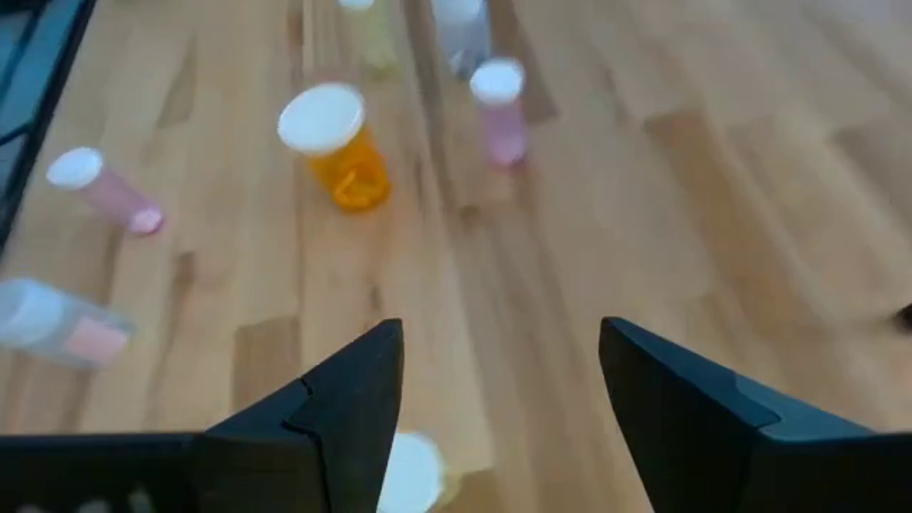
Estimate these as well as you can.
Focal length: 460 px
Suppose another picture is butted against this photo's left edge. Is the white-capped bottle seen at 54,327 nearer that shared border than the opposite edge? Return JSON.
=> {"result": "yes"}
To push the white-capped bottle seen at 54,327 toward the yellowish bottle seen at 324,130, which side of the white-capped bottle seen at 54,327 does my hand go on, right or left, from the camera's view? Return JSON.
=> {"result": "left"}
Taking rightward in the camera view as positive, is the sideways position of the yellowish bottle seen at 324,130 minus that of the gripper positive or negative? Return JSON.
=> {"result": "negative"}
